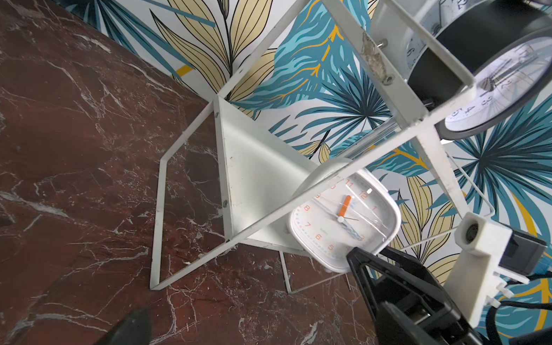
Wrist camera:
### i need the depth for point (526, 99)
195 millimetres

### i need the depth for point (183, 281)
328 millimetres

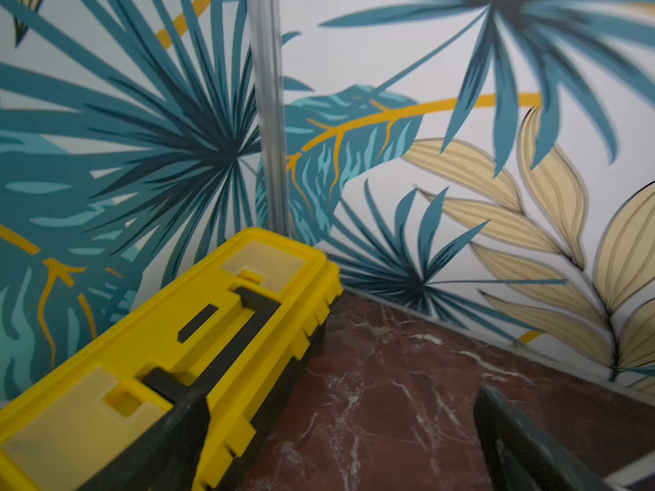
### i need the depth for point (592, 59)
296 millimetres

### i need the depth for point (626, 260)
373 millimetres

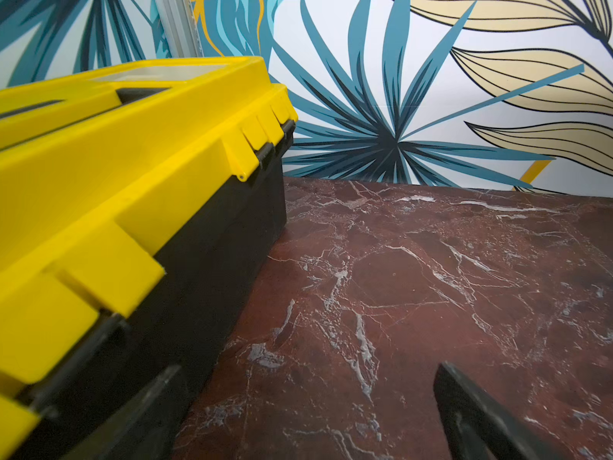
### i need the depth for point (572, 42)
300 millimetres

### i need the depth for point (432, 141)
394 millimetres

